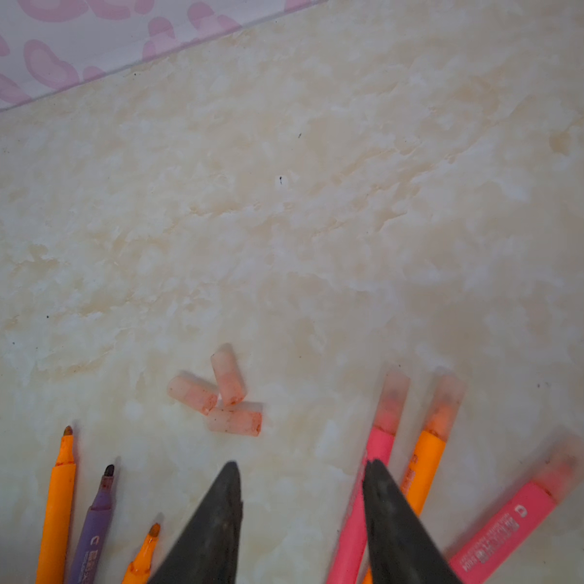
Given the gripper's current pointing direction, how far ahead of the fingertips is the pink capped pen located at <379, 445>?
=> approximately 8.0 centimetres
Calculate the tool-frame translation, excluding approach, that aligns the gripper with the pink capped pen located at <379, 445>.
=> 5.1 centimetres right, then 8.3 centimetres down
